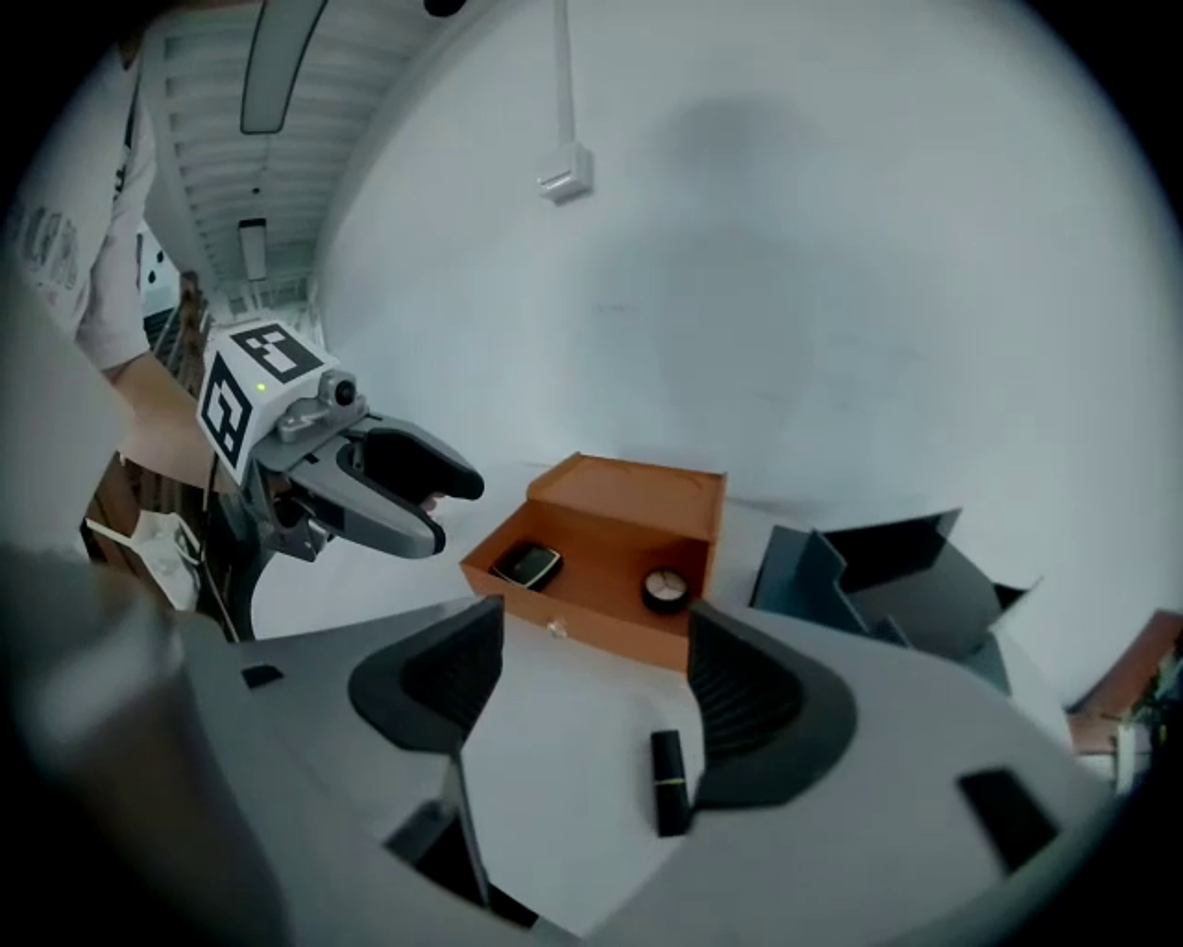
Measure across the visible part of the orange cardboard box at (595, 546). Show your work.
True span ≈ 25.0 cm
Edges: (503, 523), (709, 575)
Span in pixels = sqrt((709 - 503)^2 + (575 - 523)^2) = 212 px
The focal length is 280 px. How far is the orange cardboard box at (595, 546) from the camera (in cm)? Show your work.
Depth = focal length * true span / span in pixels = 280 * 25.0 / 212 = 33.0 cm
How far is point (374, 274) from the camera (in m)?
0.91
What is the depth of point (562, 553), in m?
0.35
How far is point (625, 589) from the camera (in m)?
0.29
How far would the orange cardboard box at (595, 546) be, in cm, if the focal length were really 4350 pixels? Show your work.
Depth = focal length * true span / span in pixels = 4350 * 25.0 / 212 = 513.0 cm
